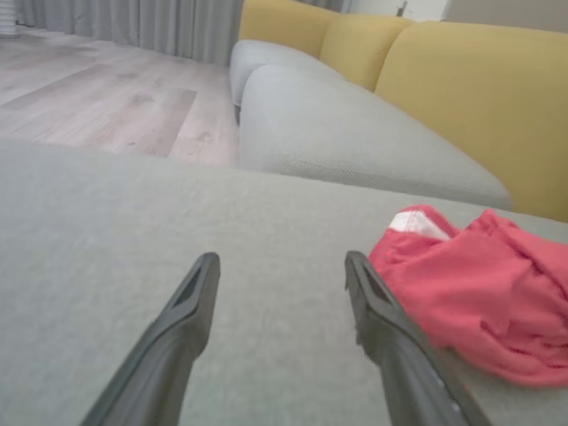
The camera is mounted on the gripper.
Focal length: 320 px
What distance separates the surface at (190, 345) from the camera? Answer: 7.6cm
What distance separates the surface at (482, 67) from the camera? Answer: 92.6cm
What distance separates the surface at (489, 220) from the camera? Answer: 25.4cm
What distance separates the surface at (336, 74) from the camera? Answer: 162.3cm
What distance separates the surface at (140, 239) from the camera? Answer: 22.4cm
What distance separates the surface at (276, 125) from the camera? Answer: 71.2cm
